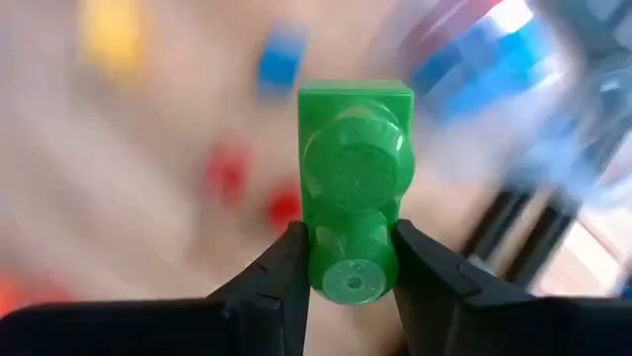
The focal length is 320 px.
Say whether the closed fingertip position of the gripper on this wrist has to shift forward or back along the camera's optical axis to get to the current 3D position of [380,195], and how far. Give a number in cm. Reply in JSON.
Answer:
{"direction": "back", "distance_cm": 2.6}

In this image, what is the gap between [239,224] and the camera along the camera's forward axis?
0.887 ft

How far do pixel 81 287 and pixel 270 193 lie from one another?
0.519ft

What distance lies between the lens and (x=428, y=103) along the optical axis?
323 mm

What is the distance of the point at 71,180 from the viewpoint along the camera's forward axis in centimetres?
24.4

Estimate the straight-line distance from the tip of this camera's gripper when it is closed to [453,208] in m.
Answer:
0.24

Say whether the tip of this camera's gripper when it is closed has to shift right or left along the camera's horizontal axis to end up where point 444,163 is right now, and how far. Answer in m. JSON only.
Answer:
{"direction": "right", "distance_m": 0.113}

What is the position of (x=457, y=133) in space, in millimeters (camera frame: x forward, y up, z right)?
(329, 47, 140)

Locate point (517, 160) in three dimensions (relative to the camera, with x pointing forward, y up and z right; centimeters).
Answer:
(34.3, 1.9, 21.1)

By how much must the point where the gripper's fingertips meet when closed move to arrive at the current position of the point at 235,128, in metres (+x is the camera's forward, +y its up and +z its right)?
(0.167, 0.062, -0.085)

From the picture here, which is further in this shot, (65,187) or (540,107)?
(540,107)

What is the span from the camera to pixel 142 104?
0.854ft

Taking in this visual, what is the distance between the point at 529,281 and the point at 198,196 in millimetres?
322

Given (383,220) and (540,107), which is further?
(540,107)

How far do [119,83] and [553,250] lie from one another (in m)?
0.43

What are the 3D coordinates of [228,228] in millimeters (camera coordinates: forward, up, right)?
(268, -42, -78)

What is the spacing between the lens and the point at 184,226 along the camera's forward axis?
260 mm

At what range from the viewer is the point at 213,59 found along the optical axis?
277 mm

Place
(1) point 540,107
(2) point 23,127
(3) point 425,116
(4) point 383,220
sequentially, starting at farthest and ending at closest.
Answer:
(1) point 540,107, (3) point 425,116, (2) point 23,127, (4) point 383,220

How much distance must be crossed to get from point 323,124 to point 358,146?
17mm

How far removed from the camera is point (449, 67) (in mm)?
331

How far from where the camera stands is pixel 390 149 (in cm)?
8.0

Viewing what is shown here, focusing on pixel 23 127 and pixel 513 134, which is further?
pixel 513 134

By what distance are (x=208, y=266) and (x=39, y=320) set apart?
0.24m

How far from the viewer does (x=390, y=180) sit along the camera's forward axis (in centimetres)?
8.2

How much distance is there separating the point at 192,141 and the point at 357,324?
8.48 inches

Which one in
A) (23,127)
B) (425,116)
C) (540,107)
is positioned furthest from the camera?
(540,107)
